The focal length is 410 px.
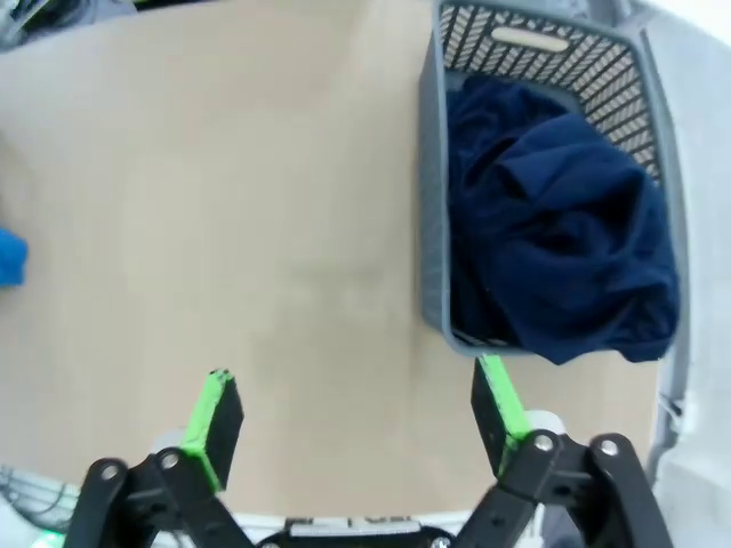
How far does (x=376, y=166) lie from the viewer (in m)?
0.419

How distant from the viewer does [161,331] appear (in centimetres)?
38.5

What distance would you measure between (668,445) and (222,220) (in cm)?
173.3

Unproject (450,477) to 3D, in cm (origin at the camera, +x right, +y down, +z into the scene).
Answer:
(8.4, 20.9, 39.4)

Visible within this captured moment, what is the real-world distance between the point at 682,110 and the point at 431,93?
1.531 meters

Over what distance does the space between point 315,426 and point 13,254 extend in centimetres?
40.1

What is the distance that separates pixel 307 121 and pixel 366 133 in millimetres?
64

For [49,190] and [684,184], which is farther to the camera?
[684,184]

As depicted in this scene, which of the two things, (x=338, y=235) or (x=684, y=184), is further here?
(x=684, y=184)

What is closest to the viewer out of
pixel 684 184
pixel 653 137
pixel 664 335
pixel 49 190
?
pixel 664 335

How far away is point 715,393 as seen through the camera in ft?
3.560

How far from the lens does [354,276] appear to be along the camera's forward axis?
40.7cm

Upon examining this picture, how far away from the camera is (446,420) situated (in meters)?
0.400

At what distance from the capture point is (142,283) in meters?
0.388

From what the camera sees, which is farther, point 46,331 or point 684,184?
point 684,184

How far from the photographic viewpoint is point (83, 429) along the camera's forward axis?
365mm

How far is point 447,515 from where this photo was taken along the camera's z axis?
39.0 centimetres

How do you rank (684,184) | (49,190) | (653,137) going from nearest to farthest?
1. (653,137)
2. (49,190)
3. (684,184)

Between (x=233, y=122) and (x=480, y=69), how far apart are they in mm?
276

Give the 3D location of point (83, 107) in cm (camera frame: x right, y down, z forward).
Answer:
(-35.8, -21.3, 40.0)

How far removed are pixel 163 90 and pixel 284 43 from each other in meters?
0.153

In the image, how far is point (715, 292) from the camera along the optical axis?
3.758 ft

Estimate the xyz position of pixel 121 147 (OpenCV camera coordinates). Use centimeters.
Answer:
(-28.4, -14.9, 40.0)
